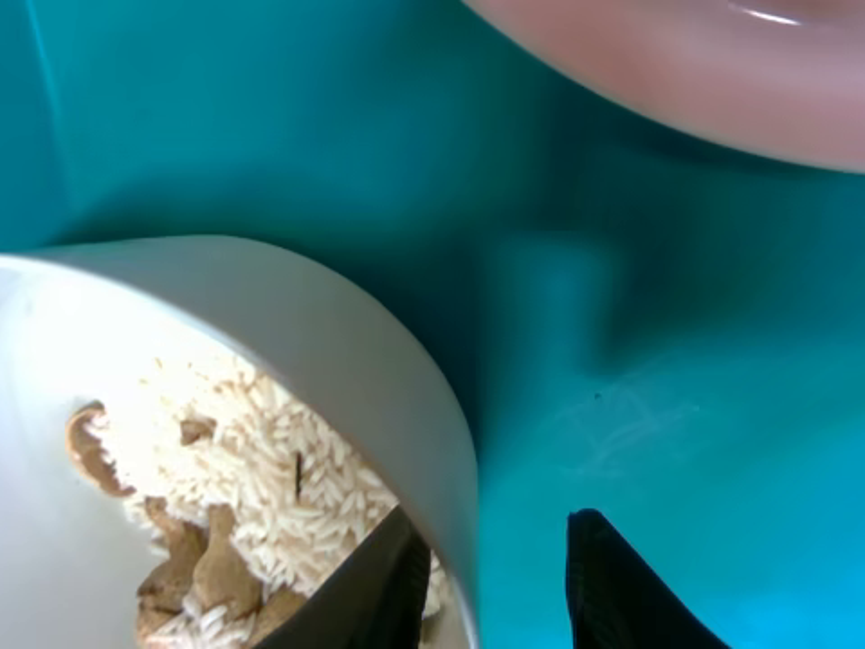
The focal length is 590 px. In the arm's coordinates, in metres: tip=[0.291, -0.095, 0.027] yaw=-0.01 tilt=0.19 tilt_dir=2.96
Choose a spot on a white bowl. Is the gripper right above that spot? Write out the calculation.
White bowl: at (42, 321)
Spot straight below the gripper: (522, 429)
Offset right in the picture ≈ -0.095 m
Offset up in the picture ≈ 0.023 m
Picture right, in the arm's axes = (cos(yaw), sin(yaw)) = (cos(-0.01), sin(-0.01)) = (1.000, -0.010)
Picture up, in the arm's axes = (-sin(yaw), cos(yaw)) = (0.010, 1.000)
Move = offset right · picture right + offset up · picture up = -0.095 · (1.000, -0.010) + 0.023 · (0.010, 1.000) = (-0.095, 0.024) m
Goal = tip + move = (0.291, -0.095) + (-0.095, 0.024) = (0.196, -0.071) m
Length of the move = √((-0.095)² + 0.024²) = 0.098 m
Lined up (within 0.02 m)? 0.098 ≥ 0.02, so no
